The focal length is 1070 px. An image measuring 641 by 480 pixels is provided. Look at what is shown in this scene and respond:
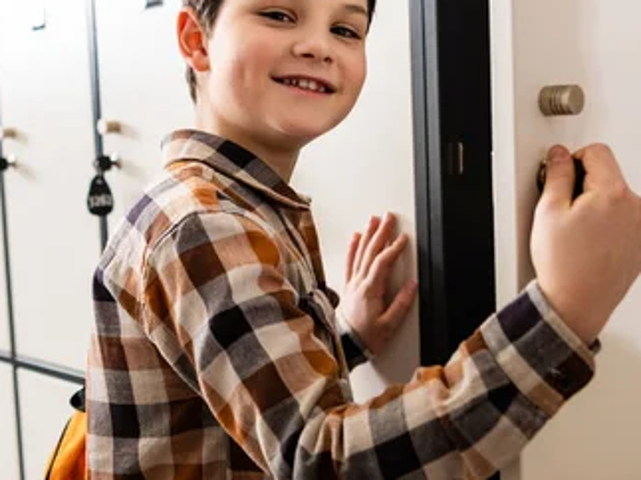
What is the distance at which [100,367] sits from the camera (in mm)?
1058

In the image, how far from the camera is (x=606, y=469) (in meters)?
1.18

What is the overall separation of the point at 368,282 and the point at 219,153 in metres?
0.34

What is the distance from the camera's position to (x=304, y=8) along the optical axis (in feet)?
3.40

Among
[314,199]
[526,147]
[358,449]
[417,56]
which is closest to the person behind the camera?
[358,449]

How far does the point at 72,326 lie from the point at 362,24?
1.19 m

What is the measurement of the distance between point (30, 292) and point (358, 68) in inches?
51.7

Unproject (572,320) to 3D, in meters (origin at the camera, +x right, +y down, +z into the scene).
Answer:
(0.19, 0.06, 0.83)

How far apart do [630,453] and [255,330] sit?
561 millimetres

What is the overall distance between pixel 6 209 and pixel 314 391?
1537 millimetres

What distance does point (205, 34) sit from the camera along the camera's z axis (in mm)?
1096

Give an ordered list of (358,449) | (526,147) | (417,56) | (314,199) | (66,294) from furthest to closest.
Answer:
(66,294) → (314,199) → (417,56) → (526,147) → (358,449)

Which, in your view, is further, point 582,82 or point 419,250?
point 419,250

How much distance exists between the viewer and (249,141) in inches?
42.9

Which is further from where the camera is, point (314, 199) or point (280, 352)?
point (314, 199)

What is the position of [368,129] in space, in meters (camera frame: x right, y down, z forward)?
(0.06, -0.14, 1.38)

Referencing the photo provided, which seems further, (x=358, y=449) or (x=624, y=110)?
(x=624, y=110)

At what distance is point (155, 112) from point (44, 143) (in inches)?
15.8

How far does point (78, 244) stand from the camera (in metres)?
2.04

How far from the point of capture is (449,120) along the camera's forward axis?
48.8 inches

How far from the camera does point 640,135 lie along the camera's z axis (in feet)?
3.90

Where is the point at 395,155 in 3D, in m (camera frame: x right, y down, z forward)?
(0.09, -0.11, 1.34)

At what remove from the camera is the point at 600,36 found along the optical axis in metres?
1.10
